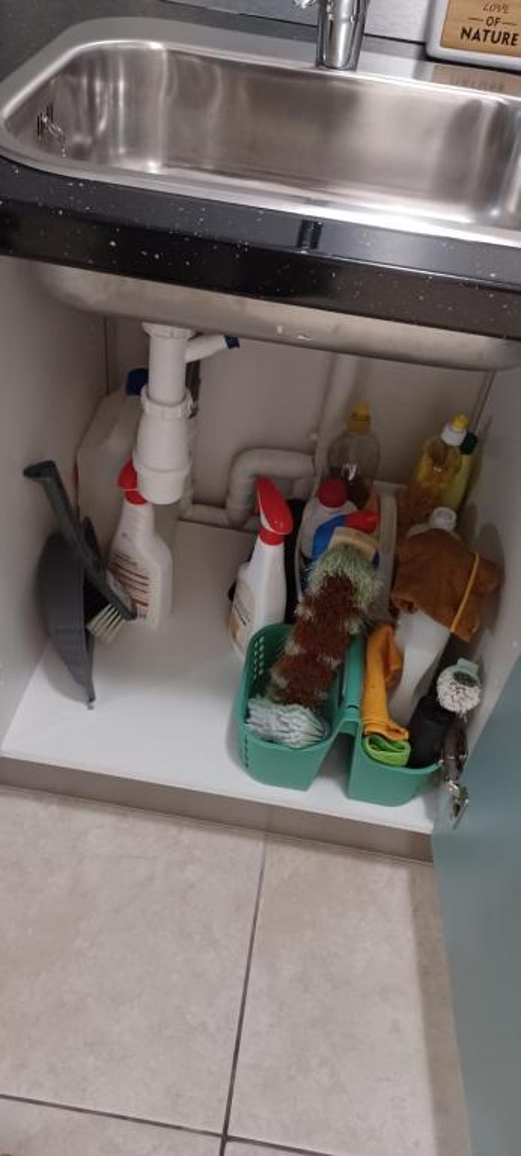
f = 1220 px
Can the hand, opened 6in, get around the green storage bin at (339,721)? No
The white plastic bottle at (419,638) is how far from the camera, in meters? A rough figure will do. Around 1.44m
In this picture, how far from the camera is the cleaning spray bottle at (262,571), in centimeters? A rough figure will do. Around 151cm
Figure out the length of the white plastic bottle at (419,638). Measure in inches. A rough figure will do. Around 10in
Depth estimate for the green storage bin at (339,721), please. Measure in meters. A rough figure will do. Around 1.43m
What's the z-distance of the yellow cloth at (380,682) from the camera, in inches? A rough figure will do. Around 57in
